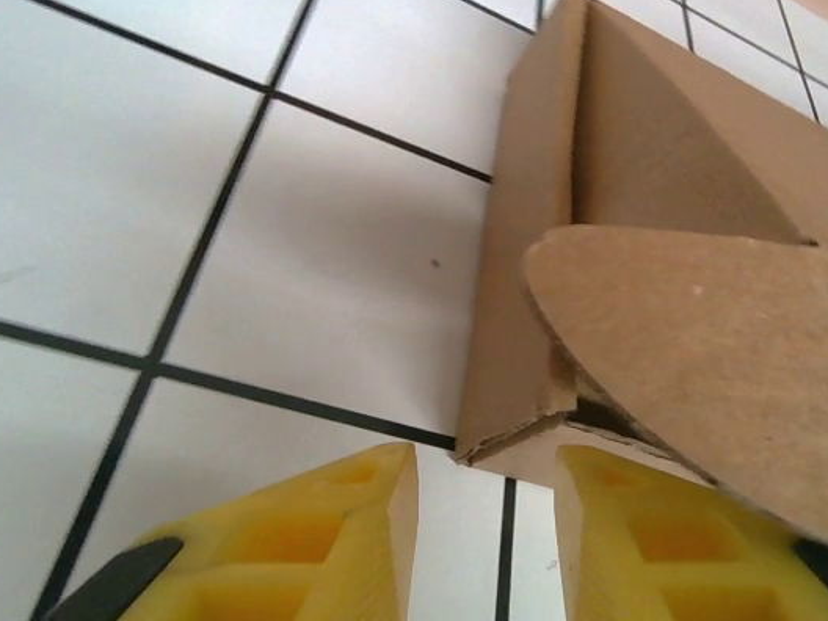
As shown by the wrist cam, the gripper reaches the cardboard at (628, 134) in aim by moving up.
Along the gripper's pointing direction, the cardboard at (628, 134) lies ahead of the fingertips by 8.8 cm.
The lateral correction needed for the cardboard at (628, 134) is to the right.
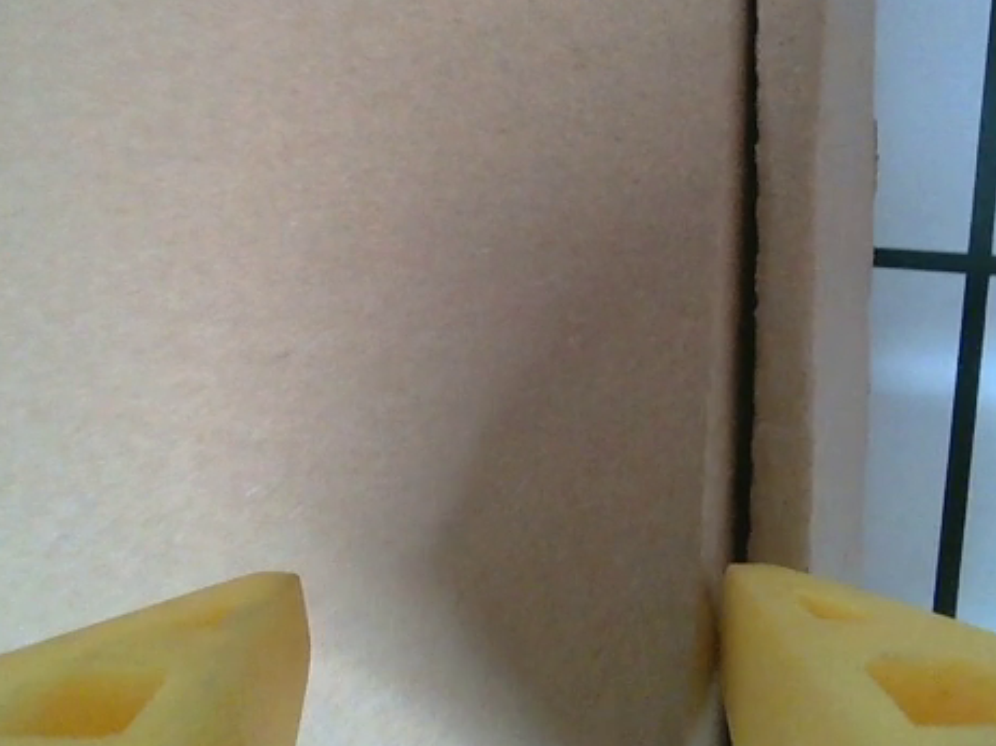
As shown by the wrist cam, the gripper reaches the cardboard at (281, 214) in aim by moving up.
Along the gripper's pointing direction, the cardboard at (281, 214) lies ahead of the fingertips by 6.0 cm.
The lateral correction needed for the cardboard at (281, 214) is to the left.
